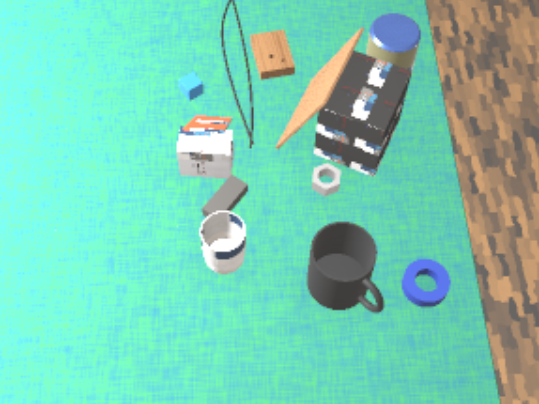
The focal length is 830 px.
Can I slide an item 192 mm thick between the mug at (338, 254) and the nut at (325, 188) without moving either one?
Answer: No.
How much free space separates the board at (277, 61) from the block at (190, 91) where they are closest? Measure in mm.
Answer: Approx. 90 mm.
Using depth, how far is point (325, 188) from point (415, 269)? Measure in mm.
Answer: Approx. 168 mm.
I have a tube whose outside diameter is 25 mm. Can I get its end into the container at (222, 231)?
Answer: Yes.
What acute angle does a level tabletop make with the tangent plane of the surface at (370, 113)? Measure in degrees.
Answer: Approx. 1°.
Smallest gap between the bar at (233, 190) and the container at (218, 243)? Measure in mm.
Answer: Approx. 20 mm.
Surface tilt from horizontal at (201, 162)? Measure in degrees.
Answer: Approx. 89°.
